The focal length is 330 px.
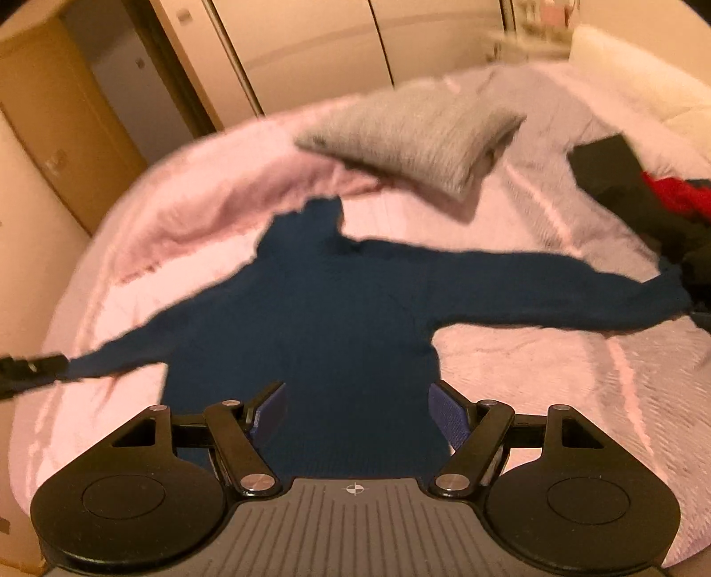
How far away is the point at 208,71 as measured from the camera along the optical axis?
159.4cm

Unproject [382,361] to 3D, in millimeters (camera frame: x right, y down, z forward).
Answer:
(43, 68, 428)

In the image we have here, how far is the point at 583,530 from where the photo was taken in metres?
0.04

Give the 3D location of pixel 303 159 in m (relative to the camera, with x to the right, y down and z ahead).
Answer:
(-0.102, -0.336, 0.693)

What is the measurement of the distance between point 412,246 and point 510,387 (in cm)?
29.4

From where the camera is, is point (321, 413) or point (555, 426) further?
point (321, 413)

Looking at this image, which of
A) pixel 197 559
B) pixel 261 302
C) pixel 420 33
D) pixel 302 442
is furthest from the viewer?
pixel 420 33

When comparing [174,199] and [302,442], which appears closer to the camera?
[302,442]

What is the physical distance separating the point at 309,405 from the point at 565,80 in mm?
1110

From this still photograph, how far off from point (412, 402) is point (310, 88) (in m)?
2.08

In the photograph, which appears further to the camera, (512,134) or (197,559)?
(512,134)

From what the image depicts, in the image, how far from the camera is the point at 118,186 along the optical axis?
1816 millimetres

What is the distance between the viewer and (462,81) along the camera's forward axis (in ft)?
3.08

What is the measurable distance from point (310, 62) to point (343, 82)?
25.0 centimetres

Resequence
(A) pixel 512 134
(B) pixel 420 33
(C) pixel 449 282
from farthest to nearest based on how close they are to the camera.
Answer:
(B) pixel 420 33 → (A) pixel 512 134 → (C) pixel 449 282

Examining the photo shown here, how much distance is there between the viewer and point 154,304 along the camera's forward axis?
673 mm

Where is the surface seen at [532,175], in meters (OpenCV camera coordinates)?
(0.382, -0.278, 0.579)

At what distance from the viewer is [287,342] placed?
19.26 inches

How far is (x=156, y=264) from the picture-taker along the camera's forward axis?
757 millimetres

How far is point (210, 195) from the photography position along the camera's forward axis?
0.72 metres

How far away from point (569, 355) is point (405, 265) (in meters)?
0.29

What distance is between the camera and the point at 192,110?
2.73 meters

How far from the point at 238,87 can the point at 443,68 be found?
4.305 feet
